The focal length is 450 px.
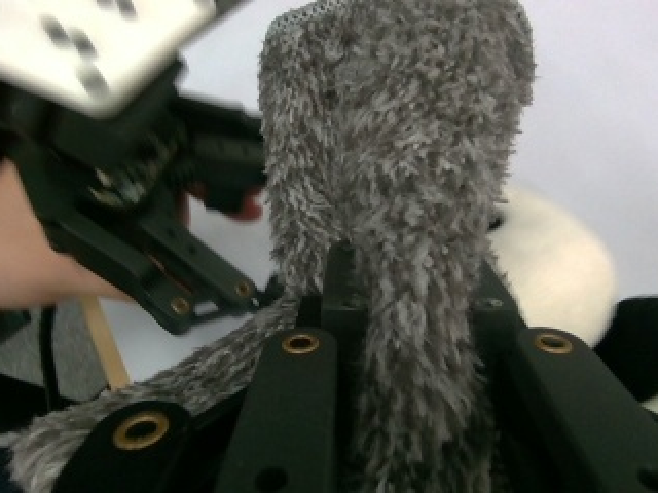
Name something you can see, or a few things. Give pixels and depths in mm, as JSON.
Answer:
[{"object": "grey fuzzy cloth", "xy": [395, 124], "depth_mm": 84}]

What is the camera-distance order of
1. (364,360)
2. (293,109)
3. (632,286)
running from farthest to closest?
(632,286) > (293,109) > (364,360)

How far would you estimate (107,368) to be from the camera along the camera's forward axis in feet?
1.034

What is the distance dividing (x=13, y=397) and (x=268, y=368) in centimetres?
43.4

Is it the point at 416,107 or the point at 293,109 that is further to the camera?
the point at 293,109

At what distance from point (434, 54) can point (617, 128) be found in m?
0.228

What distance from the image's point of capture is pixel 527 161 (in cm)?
26.3

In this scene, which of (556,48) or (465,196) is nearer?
(465,196)

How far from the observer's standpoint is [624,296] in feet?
0.727

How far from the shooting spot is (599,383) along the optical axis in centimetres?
6.0

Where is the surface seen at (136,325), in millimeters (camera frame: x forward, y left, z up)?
(315, 130, -54)

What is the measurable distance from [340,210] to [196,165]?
4.47 inches

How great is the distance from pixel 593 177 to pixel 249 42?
277mm

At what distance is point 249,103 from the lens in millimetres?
346

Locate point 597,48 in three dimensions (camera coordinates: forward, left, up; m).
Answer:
(0.272, -0.172, 0.127)

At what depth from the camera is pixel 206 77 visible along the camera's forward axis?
0.368 meters

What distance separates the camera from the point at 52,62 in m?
0.130

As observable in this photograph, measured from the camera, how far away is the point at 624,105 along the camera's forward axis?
25.4cm
